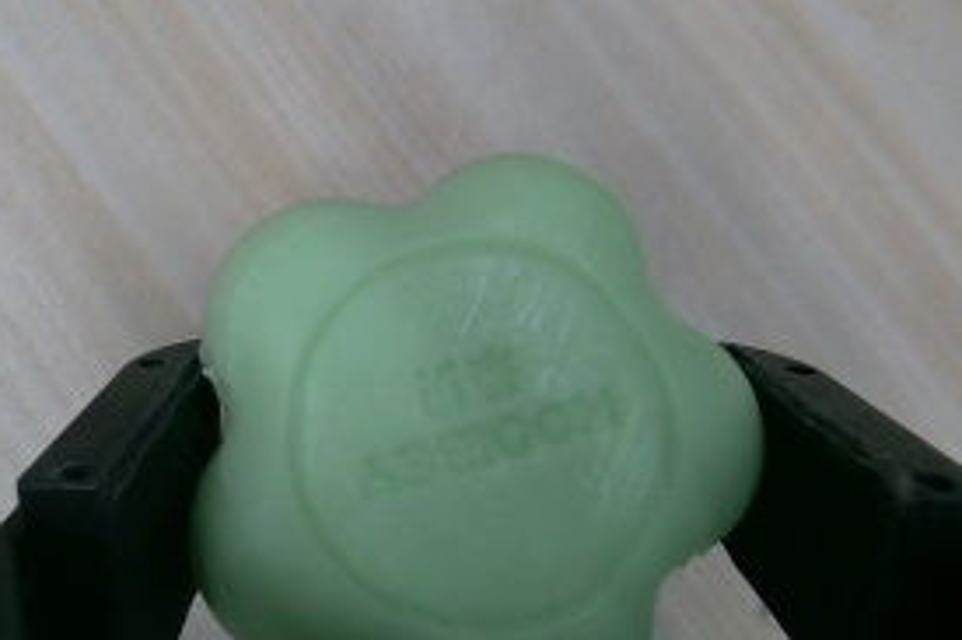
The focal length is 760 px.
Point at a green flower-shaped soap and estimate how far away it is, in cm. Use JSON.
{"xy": [487, 459], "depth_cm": 7.0}
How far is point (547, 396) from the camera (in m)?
0.070
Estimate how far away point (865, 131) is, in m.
0.135
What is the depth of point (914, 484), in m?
0.065
